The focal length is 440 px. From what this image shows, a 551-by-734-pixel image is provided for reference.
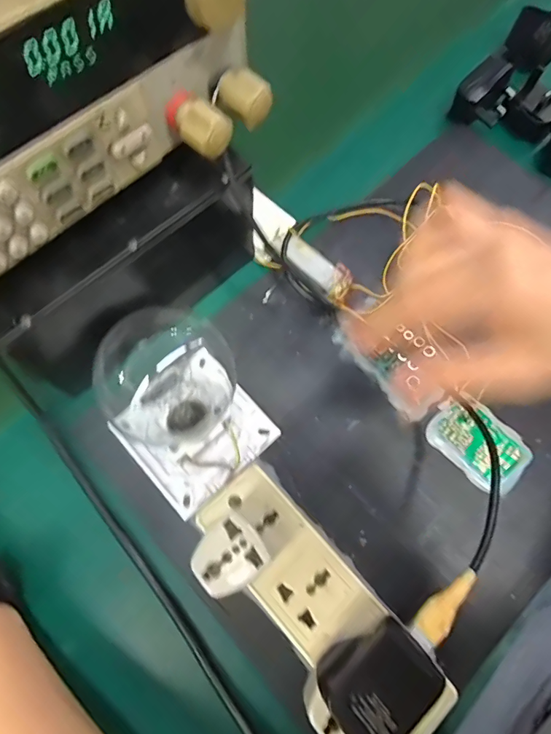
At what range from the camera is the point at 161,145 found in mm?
240

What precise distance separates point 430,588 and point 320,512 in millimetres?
84

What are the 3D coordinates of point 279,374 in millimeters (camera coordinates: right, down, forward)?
(3, 6, 337)

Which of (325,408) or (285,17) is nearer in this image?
(325,408)

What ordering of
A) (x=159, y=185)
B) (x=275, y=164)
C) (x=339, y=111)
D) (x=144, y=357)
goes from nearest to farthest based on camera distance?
(x=144, y=357) → (x=159, y=185) → (x=339, y=111) → (x=275, y=164)

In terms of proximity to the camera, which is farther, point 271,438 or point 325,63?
point 325,63

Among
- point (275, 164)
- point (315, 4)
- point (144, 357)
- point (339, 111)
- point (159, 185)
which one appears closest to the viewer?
point (144, 357)

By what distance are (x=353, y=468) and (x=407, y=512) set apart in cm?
4.6

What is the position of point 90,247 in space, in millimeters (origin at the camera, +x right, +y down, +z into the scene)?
(-104, -67, 246)

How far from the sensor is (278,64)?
2.019ft

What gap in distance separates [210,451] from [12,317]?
14.9 cm

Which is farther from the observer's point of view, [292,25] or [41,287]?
[292,25]

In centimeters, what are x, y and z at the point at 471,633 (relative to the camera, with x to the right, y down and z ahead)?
(12.8, 17.5, 28.7)

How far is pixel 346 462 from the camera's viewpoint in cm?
31.1

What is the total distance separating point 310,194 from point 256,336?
0.460 metres

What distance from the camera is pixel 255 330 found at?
348 millimetres

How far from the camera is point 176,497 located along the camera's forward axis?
296 millimetres

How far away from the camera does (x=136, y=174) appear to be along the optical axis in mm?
236

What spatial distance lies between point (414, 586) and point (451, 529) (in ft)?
0.151

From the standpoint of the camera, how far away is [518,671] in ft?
1.106

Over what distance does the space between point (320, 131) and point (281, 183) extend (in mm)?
105

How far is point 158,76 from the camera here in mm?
212

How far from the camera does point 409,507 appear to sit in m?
0.302
